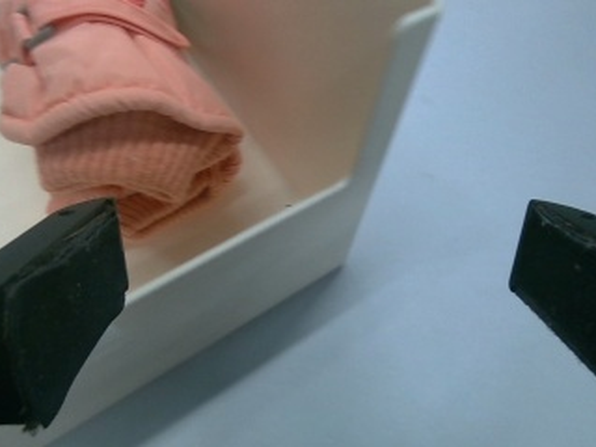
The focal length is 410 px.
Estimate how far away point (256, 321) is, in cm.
20.4
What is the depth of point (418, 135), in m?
0.269
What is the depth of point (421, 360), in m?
0.199
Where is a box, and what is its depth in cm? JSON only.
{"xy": [308, 231], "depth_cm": 15.5}
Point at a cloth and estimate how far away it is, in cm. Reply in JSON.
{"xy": [112, 120], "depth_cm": 14.7}
